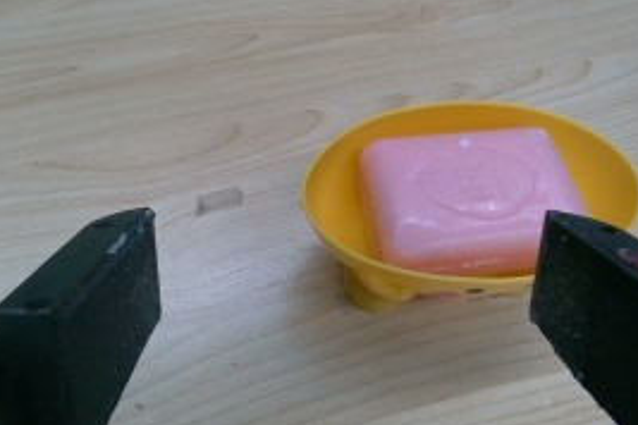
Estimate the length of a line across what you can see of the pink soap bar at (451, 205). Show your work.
Physical size ~ 7.5 cm
Edges: (371, 213), (579, 195)
Size in the image = sqrt((579 - 371)**2 + (213 - 195)**2) = 209 px
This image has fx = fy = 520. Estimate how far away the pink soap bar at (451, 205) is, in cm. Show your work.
Depth = focal length * physical size / size in the image = 520 * 7.5 / 209 = 18.7 cm
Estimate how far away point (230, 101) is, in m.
0.270
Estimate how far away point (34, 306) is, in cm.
6.6
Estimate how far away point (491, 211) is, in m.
0.181
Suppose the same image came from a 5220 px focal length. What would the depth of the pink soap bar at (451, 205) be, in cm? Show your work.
Depth = focal length * physical size / size in the image = 5220 * 7.5 / 209 = 187.3 cm
